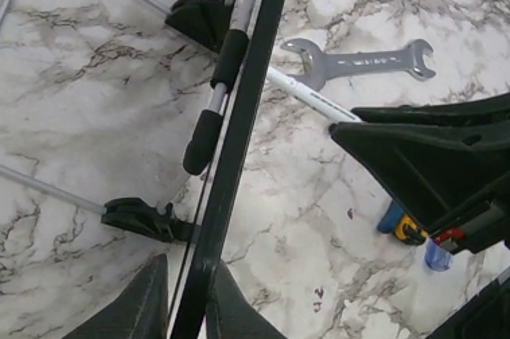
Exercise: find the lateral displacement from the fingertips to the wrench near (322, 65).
10.2 cm to the right

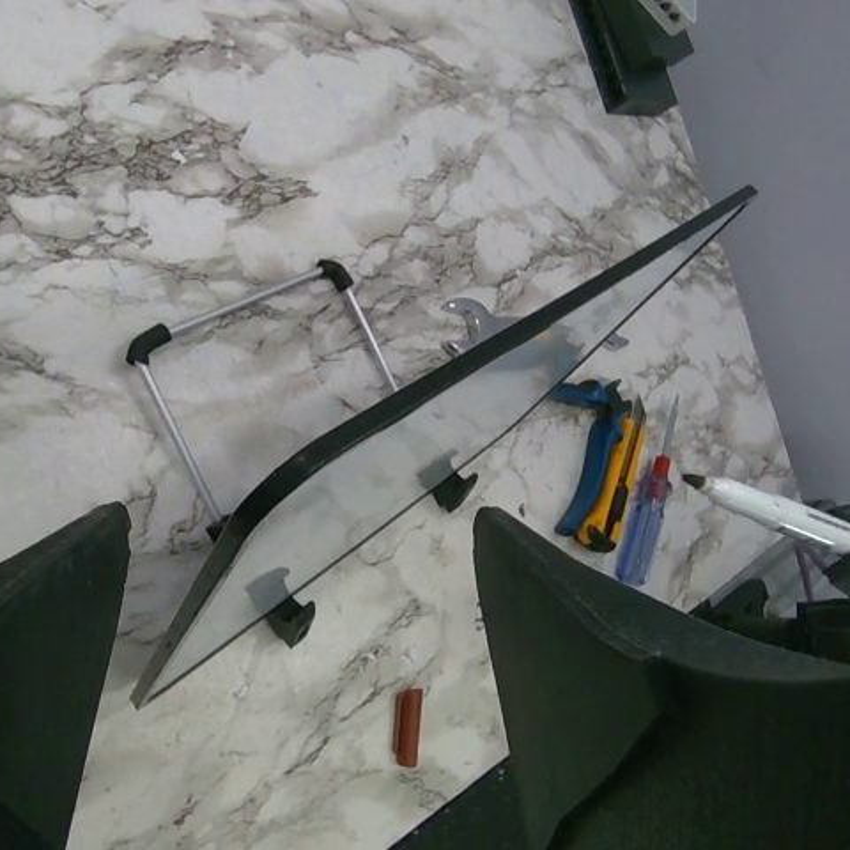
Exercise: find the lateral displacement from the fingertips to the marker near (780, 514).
12.9 cm to the right

